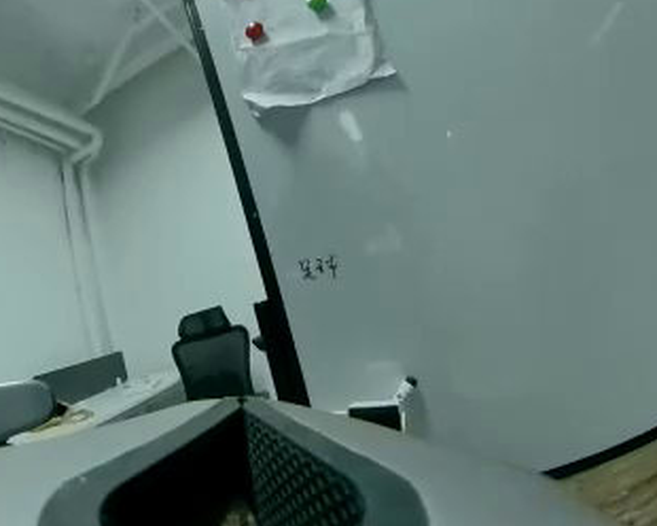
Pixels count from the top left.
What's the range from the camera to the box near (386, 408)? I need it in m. 0.33
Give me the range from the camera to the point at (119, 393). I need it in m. 1.83
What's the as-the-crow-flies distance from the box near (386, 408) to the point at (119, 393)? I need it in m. 2.24
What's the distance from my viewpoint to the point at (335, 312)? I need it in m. 0.40
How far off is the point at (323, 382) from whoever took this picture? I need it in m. 0.41
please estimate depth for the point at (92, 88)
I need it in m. 2.07
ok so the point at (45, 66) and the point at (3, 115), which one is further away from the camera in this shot point at (45, 66)
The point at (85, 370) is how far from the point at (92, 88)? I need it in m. 2.41
